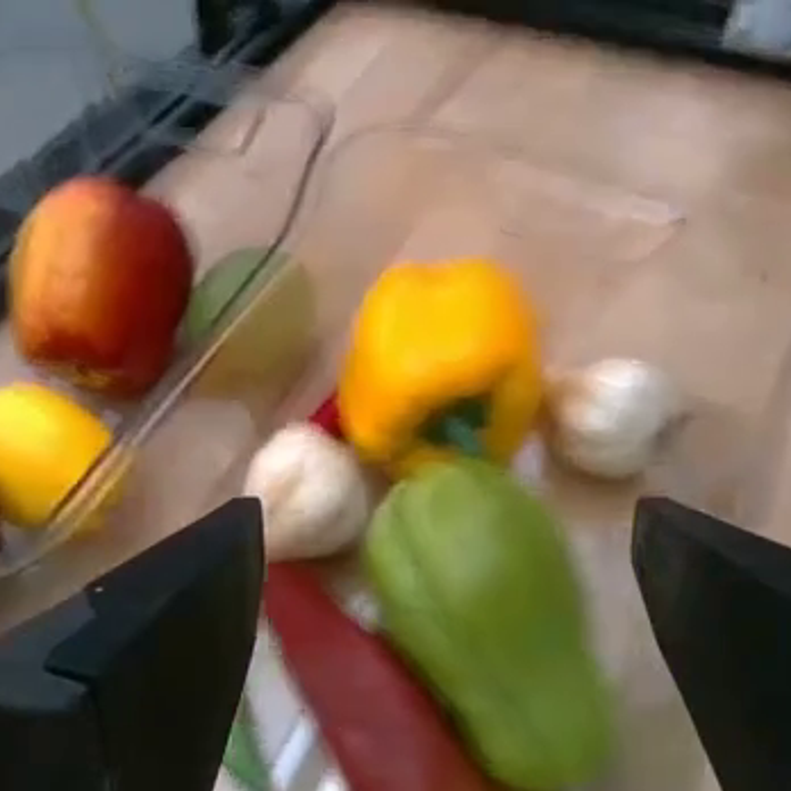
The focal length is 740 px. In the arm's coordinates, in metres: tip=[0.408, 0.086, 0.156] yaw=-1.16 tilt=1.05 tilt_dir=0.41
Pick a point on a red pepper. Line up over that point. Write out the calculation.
Red pepper: pixel (357, 696)
Where the gripper would land: (424, 771)
Error right in the picture ~ -0.019 m
Error up in the picture ~ 0.020 m
Picture right, in the arm's axes = (cos(yaw), sin(yaw)) = (cos(-1.16), sin(-1.16)) = (0.399, -0.917)
Picture up, in the arm's axes = (-sin(yaw), cos(yaw)) = (0.917, 0.399)
Move = error right * picture right + error up * picture up = -0.019 * (0.399, -0.917) + 0.020 * (0.917, 0.399) = (0.011, 0.025) m
New position = tip + move = (0.408, 0.086) + (0.011, 0.025) = (0.419, 0.111) m
Distance to move = sqrt(0.011**2 + 0.025**2) = 0.027 m
Lined up before the move (within 0.02 m)? 0.027 >= 0.02, so no
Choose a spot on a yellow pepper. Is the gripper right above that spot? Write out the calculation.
Yellow pepper: pixel (437, 353)
Where the gripper would land: (424, 771)
Error right in the picture ~ 0.008 m
Error up in the picture ~ 0.123 m
Picture right, in the arm's axes = (cos(yaw), sin(yaw)) = (cos(-1.16), sin(-1.16)) = (0.399, -0.917)
Picture up, in the arm's axes = (-sin(yaw), cos(yaw)) = (0.917, 0.399)
Move = error right * picture right + error up * picture up = 0.008 * (0.399, -0.917) + 0.123 * (0.917, 0.399) = (0.116, 0.042) m
New position = tip + move = (0.408, 0.086) + (0.116, 0.042) = (0.524, 0.128) m
Distance to move = sqrt(0.116**2 + 0.042**2) = 0.123 m
Lined up (within 0.02 m)? 0.123 >= 0.02, so no
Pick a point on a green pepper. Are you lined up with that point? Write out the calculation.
Green pepper: pixel (489, 619)
Where the gripper would land: (424, 771)
Error right in the picture ~ 0.020 m
Error up in the picture ~ 0.035 m
Picture right, in the arm's axes = (cos(yaw), sin(yaw)) = (cos(-1.16), sin(-1.16)) = (0.399, -0.917)
Picture up, in the arm's axes = (-sin(yaw), cos(yaw)) = (0.917, 0.399)
Move = error right * picture right + error up * picture up = 0.020 * (0.399, -0.917) + 0.035 * (0.917, 0.399) = (0.040, -0.004) m
New position = tip + move = (0.408, 0.086) + (0.040, -0.004) = (0.448, 0.082) m
Distance to move = sqrt(0.040**2 + (-0.004)**2) = 0.040 m
Lined up (within 0.02 m)? 0.040 >= 0.02, so no
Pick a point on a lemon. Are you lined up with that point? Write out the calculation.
Lemon: pixel (28, 446)
Where the gripper would land: (424, 771)
Error right in the picture ~ -0.138 m
Error up in the picture ~ 0.105 m
Picture right, in the arm's axes = (cos(yaw), sin(yaw)) = (cos(-1.16), sin(-1.16)) = (0.399, -0.917)
Picture up, in the arm's axes = (-sin(yaw), cos(yaw)) = (0.917, 0.399)
Move = error right * picture right + error up * picture up = -0.138 * (0.399, -0.917) + 0.105 * (0.917, 0.399) = (0.041, 0.168) m
New position = tip + move = (0.408, 0.086) + (0.041, 0.168) = (0.449, 0.254) m
Distance to move = sqrt(0.041**2 + 0.168**2) = 0.173 m
Lined up (within 0.02 m)? 0.173 >= 0.02, so no
